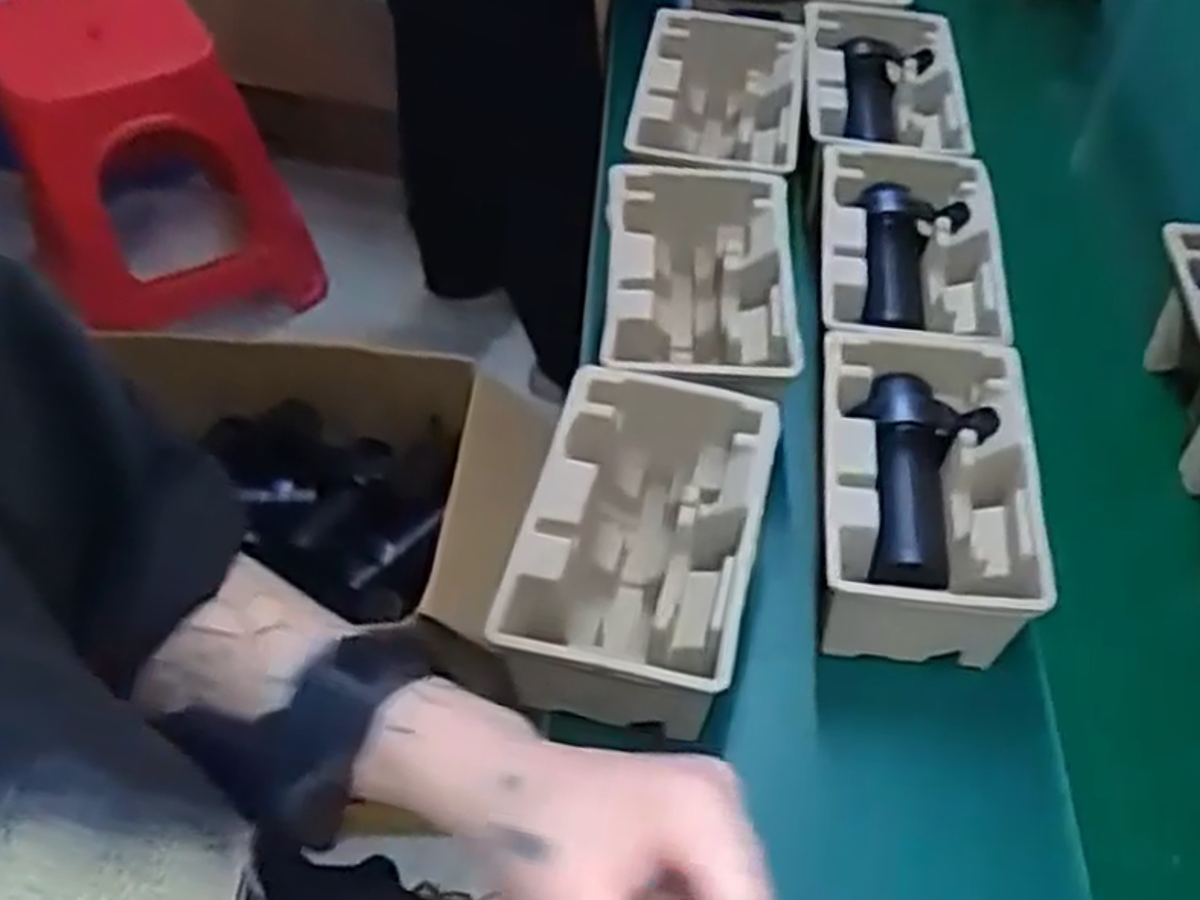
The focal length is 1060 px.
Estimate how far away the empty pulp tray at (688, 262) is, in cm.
84.9
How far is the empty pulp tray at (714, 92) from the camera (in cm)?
98.5
